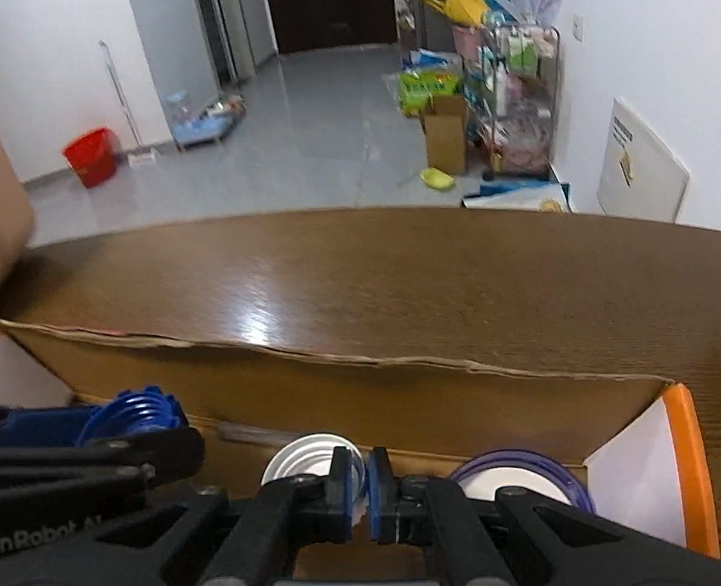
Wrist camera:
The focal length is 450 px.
From the camera's viewpoint, the farther of the spot at pixel (76, 69) and the spot at pixel (132, 152) is the spot at pixel (132, 152).
From where the picture was taken, the spot at pixel (303, 8) is about twelve feet away.
When the spot at pixel (140, 169) and the spot at pixel (266, 37) are compared by distance to the camera, the closer is the spot at pixel (140, 169).
Along the camera's viewing axis, the spot at pixel (224, 102) is nine feet out.
